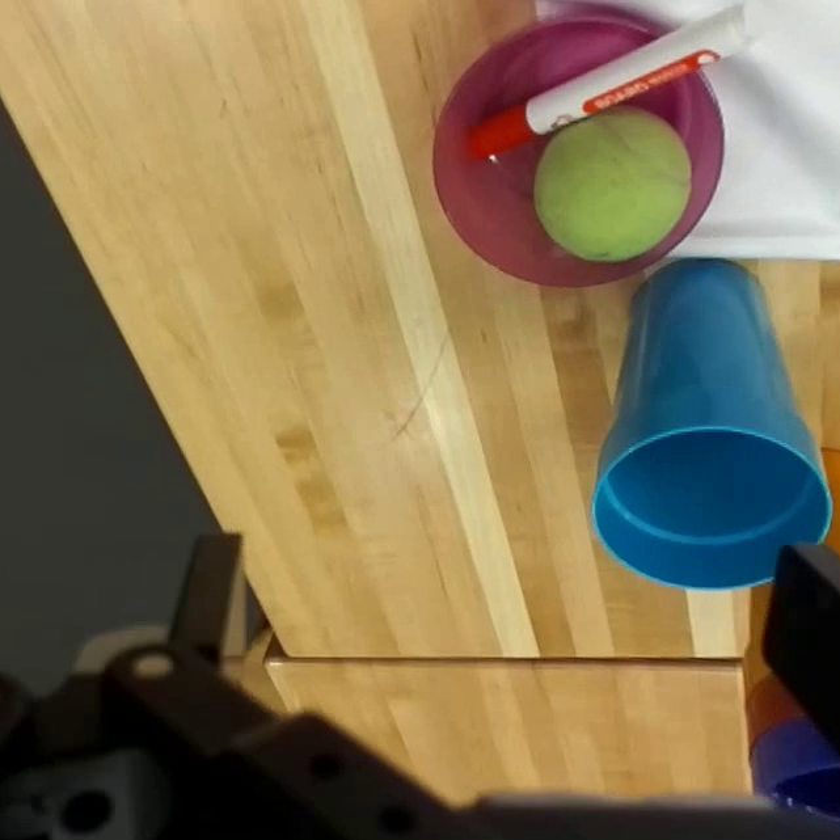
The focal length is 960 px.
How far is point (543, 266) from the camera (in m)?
0.448
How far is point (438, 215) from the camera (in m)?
0.483
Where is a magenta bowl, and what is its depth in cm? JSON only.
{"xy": [478, 197], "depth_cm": 44.5}
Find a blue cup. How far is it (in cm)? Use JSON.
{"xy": [710, 379], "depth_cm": 38.6}
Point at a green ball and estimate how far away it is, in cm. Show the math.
Position in the image: (612, 182)
Endpoints: (534, 185), (691, 185)
Apparent size = 691 - 534 = 157 px
True size ~ 6.4 cm
Depth = focal length * true size / apparent size = 960 * 6.4 / 157 = 39.1 cm
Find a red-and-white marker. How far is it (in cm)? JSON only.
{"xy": [624, 77], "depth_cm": 36.6}
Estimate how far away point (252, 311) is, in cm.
54.9
